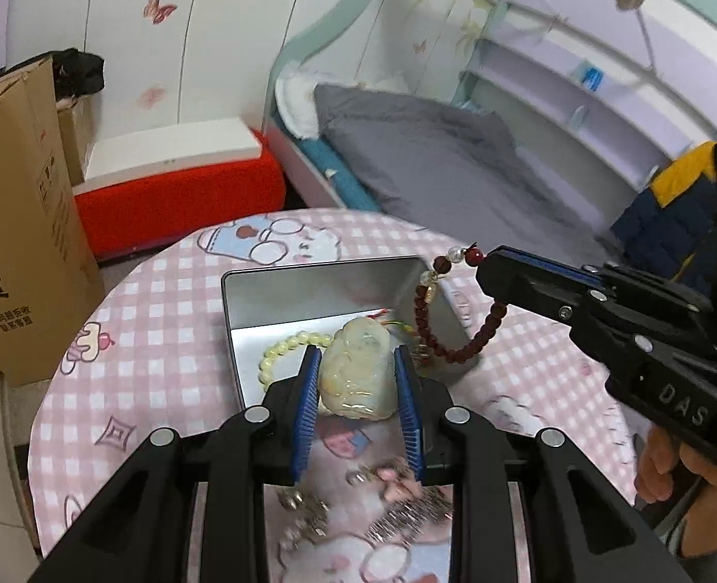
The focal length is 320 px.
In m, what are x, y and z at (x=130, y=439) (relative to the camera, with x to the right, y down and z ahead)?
(-0.144, 0.096, 0.149)

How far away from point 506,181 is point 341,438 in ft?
3.868

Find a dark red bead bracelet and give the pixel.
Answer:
(454, 339)

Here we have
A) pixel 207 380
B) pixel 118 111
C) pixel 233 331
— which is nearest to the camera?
pixel 207 380

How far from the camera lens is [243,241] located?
0.911ft

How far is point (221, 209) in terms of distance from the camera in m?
1.040

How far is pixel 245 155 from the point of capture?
0.988 m

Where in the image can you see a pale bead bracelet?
(283, 350)

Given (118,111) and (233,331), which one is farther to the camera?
(118,111)

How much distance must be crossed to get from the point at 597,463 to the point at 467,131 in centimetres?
138.8

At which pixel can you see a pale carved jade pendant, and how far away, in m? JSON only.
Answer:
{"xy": [356, 376], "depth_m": 0.108}

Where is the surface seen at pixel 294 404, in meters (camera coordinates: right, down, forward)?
(-0.018, 0.032, 0.087)

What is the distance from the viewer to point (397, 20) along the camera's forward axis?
106.9 cm

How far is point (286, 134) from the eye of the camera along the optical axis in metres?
1.075

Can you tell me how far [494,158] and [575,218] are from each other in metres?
0.436

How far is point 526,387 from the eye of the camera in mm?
266

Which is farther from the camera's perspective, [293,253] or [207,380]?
[293,253]

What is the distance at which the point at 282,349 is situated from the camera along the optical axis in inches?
8.63

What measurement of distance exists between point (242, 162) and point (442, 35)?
1.239 meters

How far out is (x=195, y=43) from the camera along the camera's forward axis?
0.779 m
